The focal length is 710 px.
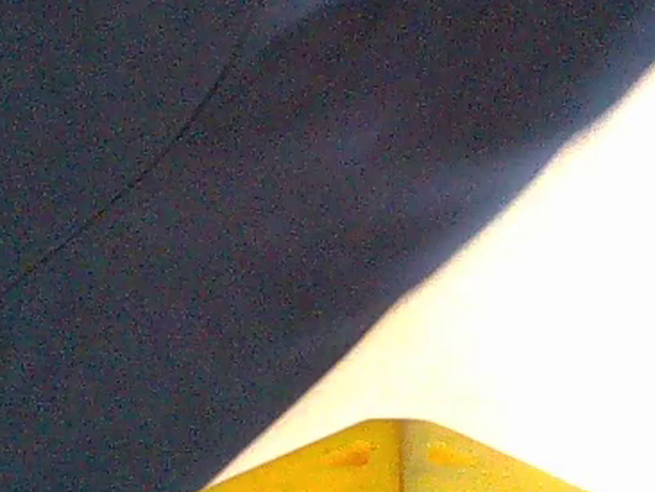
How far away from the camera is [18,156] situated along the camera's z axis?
0.183 m

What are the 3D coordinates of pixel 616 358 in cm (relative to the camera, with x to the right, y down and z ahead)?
(6.7, 2.6, 15.8)

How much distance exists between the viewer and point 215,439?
0.194m

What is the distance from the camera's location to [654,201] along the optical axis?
0.479ft

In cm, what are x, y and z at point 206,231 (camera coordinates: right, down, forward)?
(-3.0, -0.4, 17.9)

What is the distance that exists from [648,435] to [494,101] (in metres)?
0.087

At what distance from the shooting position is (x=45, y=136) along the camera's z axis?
18.1cm

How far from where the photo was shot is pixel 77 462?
20.2 cm

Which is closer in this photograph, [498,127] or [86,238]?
[498,127]

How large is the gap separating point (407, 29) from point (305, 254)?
0.059m

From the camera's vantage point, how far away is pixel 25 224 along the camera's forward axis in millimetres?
187

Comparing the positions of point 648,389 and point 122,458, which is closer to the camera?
point 648,389

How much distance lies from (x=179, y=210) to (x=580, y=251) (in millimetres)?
97

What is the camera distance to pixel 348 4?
15.1 cm

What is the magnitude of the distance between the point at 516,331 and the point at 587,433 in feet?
0.100

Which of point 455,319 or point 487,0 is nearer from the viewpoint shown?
point 487,0

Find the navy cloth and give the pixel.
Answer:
[90,45]

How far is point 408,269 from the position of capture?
16.7 centimetres
